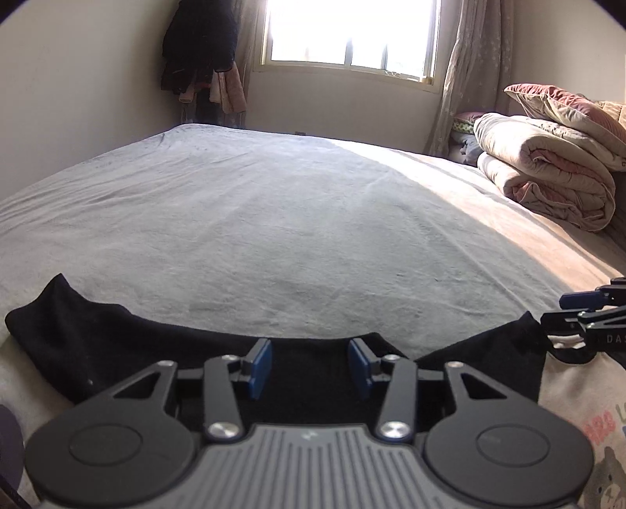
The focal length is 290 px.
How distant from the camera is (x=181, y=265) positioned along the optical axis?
11.38 inches

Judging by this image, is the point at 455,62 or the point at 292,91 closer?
the point at 455,62

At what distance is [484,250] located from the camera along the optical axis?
0.406m

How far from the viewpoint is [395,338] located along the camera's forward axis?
0.764 ft

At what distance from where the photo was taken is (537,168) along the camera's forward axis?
664mm

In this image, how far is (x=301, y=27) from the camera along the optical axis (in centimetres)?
177.7

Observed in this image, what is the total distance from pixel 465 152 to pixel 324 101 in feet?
3.773

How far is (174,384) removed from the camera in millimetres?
82

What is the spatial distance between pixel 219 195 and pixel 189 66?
6.088ft

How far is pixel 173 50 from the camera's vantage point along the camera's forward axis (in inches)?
58.35

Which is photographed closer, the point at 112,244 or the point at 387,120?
the point at 112,244

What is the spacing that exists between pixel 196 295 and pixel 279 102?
228.4 centimetres

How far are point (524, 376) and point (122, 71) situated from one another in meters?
2.236

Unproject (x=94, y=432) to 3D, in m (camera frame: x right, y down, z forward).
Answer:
(-0.051, 0.037, 0.048)

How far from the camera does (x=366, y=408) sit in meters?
0.172

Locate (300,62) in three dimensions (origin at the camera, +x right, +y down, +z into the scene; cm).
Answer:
(-6.3, -169.9, 188.9)

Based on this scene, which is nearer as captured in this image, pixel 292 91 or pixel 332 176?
pixel 332 176

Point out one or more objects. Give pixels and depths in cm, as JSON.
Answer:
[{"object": "shirt", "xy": [117, 344], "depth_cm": 18.4}, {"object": "bed", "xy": [293, 219], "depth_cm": 41.3}]
